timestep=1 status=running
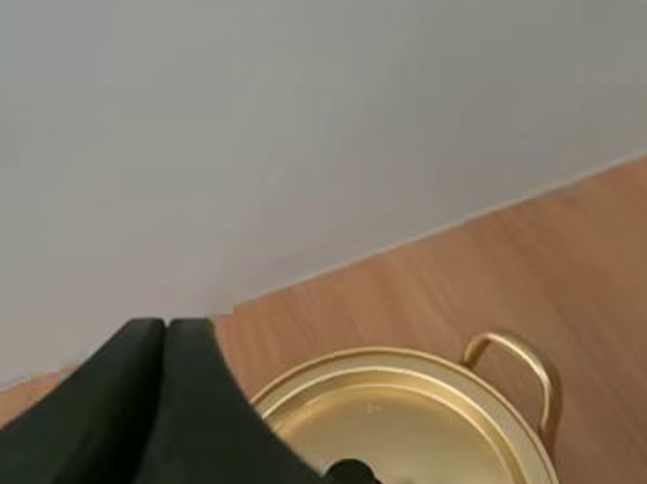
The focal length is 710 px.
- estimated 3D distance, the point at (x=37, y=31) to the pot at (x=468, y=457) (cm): 29.1
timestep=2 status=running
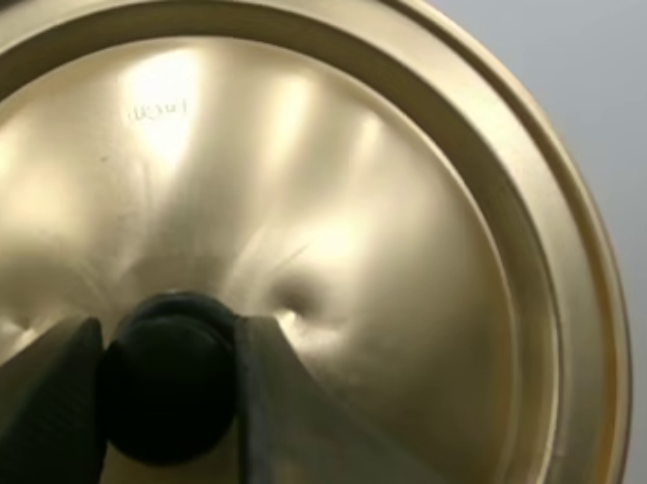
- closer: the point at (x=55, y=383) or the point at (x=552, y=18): point at (x=55, y=383)
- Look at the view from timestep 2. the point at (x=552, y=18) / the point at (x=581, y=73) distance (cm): 3.6
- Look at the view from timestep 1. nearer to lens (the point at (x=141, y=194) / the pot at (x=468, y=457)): pot at (x=468, y=457)
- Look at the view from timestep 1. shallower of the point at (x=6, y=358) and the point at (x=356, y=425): point at (x=356, y=425)
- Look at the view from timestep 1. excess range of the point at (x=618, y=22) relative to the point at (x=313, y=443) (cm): 7.8
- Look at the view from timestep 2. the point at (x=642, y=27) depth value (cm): 42.2
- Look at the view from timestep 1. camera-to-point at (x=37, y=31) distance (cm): 33.1
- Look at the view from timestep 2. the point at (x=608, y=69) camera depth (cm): 42.1
